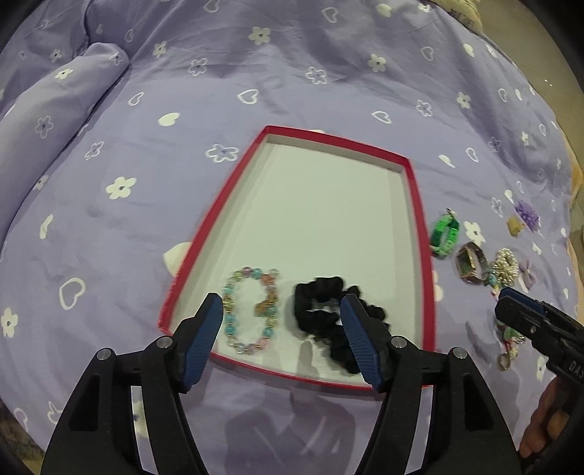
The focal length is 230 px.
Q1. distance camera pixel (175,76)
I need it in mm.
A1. 335

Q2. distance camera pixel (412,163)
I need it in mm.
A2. 298

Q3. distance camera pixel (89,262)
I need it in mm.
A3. 173

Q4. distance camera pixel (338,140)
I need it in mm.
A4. 285

